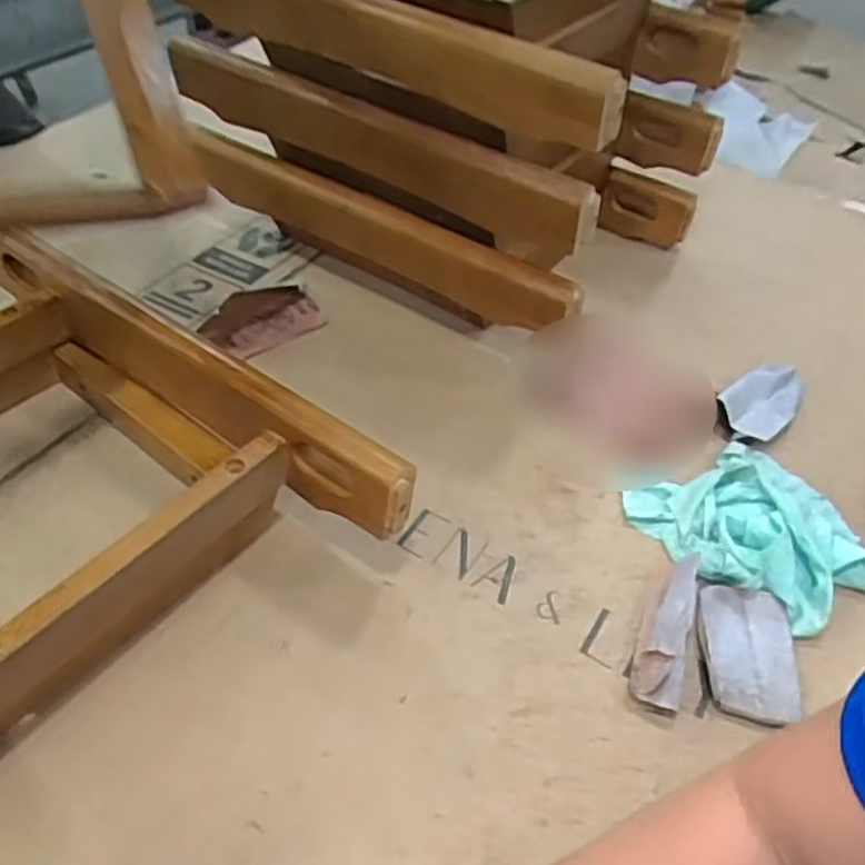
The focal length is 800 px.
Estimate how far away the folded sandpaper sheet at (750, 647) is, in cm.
58.0
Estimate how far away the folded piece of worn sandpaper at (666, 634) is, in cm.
58.1
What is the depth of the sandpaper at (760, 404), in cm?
75.7
